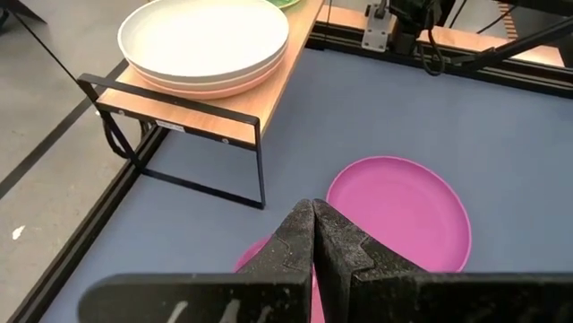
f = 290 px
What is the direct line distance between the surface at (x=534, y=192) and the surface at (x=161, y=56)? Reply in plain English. About 22.2 inches apart.
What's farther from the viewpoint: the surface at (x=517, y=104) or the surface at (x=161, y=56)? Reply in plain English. The surface at (x=517, y=104) is deeper.
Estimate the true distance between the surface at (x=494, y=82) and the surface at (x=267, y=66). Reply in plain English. 20.1 inches
